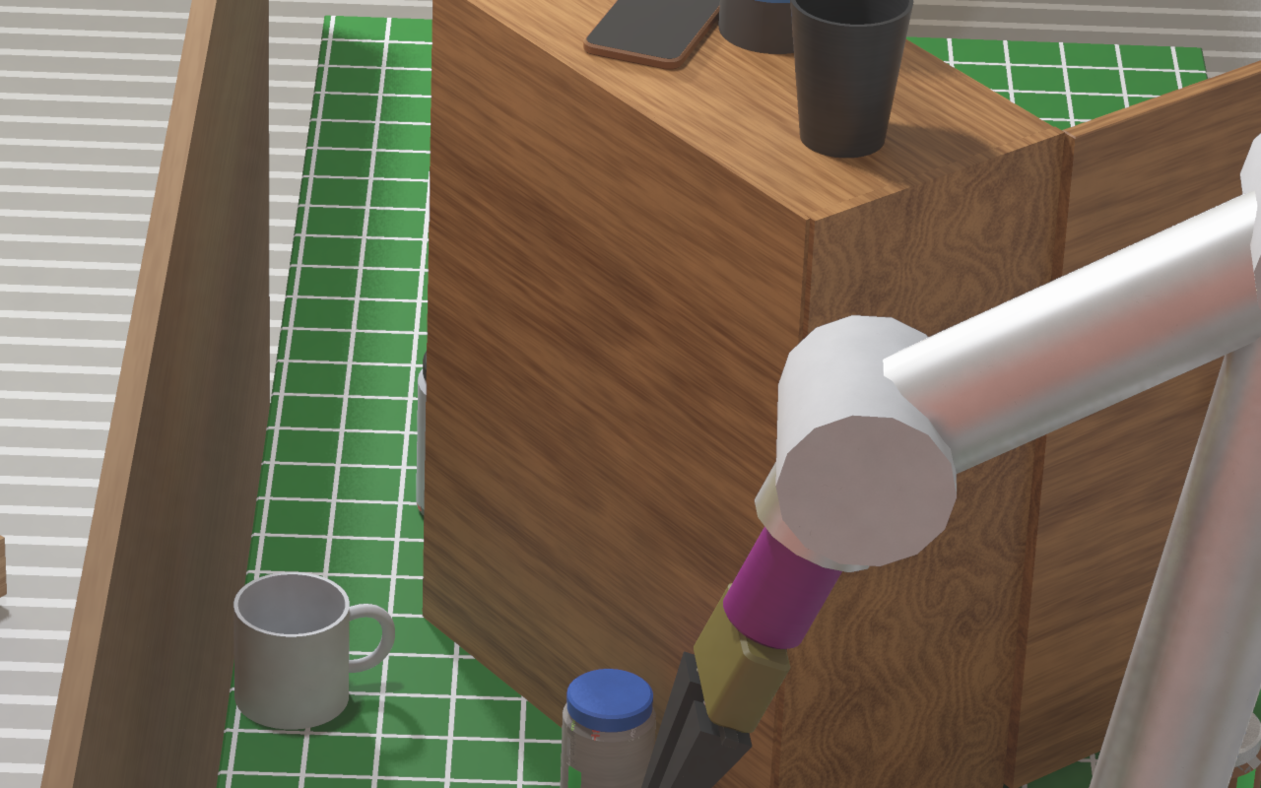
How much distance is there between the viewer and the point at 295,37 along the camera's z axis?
599.1 centimetres

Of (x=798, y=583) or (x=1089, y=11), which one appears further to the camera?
(x=1089, y=11)

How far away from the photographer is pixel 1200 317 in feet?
9.252

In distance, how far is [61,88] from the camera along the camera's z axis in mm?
5857

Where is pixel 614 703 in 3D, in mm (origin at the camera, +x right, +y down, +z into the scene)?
(-12, 220, 3436)

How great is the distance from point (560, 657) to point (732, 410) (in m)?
0.359

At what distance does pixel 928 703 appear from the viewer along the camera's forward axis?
136.94 inches

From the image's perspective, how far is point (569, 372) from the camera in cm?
346.6

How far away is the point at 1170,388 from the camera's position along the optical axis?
11.403 ft

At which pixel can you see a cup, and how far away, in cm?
(847,71), 320.6 cm

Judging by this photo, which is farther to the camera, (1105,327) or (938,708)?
(938,708)

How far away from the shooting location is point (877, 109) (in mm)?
3233

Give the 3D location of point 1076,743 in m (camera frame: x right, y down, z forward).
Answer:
(0.331, 0.260, 3.595)

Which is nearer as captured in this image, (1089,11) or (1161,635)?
(1161,635)

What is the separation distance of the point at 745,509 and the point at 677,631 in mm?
155

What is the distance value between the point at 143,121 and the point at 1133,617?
246.8cm

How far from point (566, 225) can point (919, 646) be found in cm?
39.1

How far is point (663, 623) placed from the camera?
3.465 metres
